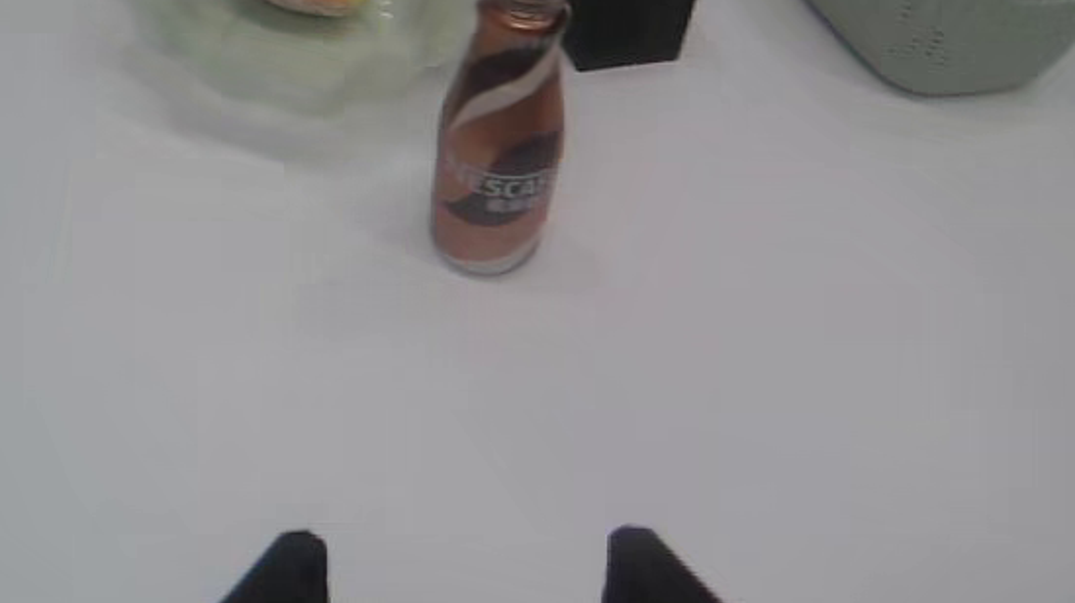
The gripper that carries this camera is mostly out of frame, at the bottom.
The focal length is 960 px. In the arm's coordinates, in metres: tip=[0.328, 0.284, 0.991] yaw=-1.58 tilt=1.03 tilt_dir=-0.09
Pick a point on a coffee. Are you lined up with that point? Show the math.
Coffee: pixel (504, 104)
Going straight down, the gripper lands: below the image
Error right in the image ≈ 0.036 m
Error up in the image ≈ 0.279 m
Image right, in the arm's axes = (cos(yaw), sin(yaw)) = (cos(-1.58), sin(-1.58)) = (-0.009, -1.000)
Image up, in the arm's axes = (-sin(yaw), cos(yaw)) = (1.000, -0.009)
Move = error right × image right + error up × image up = 0.036 × (-0.009, -1.000) + 0.279 × (1.000, -0.009) = (0.279, -0.039) m
Target = tip + move = (0.328, 0.284) + (0.279, -0.039) = (0.607, 0.245) m
Length of the move = √(0.279² + (-0.039)²) = 0.282 m
Lined up (within 0.02 m)? 0.282 ≥ 0.02, so no
